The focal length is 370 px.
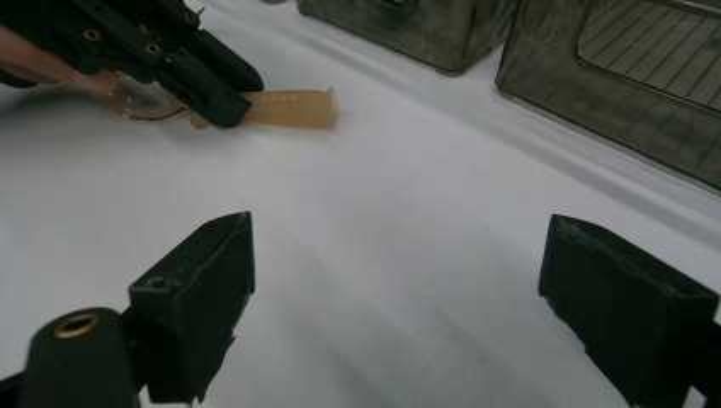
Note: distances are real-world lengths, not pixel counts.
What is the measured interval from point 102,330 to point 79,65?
0.159 m

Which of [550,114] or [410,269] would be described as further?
[550,114]

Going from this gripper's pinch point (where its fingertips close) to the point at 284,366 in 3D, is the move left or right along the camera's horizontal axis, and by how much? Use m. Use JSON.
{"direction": "left", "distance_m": 0.033}

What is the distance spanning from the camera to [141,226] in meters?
0.160

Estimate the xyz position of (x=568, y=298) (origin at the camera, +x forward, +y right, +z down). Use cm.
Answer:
(8.3, 4.7, 2.1)

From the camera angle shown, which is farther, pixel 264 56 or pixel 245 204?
pixel 264 56

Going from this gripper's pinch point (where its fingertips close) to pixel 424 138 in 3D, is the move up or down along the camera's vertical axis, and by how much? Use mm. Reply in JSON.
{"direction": "up", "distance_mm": 39}

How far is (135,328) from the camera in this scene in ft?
0.198

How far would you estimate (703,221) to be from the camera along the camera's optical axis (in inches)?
5.72

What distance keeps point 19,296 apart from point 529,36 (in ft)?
0.796

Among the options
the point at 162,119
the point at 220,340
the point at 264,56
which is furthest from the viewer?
the point at 264,56

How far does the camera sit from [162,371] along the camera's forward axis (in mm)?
63

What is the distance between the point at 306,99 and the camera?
0.190 metres

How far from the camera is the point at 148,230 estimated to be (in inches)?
6.25

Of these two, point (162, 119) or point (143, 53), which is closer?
point (143, 53)

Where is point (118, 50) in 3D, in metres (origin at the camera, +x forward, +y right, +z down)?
(0.161, -0.107, -0.068)

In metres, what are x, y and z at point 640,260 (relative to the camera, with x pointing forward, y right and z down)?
(0.068, 0.052, 0.011)

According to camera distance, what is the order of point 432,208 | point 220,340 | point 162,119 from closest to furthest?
point 220,340, point 432,208, point 162,119

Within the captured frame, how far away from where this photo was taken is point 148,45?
6.41 inches

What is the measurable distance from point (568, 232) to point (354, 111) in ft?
0.466

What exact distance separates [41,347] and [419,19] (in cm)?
21.5

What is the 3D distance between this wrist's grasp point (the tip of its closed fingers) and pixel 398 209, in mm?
46

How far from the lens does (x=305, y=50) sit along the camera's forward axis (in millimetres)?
248

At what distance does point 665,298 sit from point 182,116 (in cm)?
22.3

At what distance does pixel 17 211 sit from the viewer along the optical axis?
0.561ft

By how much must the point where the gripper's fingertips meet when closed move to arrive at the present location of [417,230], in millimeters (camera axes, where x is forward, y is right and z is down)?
(38, 14, 4)
